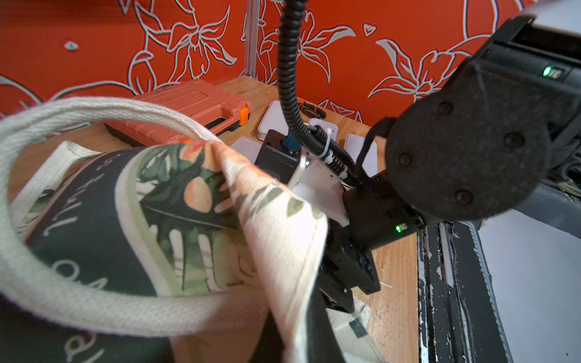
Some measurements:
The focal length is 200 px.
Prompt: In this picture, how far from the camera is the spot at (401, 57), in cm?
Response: I'd estimate 66.5 centimetres.

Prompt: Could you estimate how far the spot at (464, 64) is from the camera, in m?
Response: Close to 0.096 metres.

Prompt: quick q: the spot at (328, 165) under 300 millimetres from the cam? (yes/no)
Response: Yes

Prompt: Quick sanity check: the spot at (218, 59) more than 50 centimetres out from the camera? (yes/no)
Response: Yes

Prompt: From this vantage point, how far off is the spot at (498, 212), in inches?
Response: About 3.7 inches.

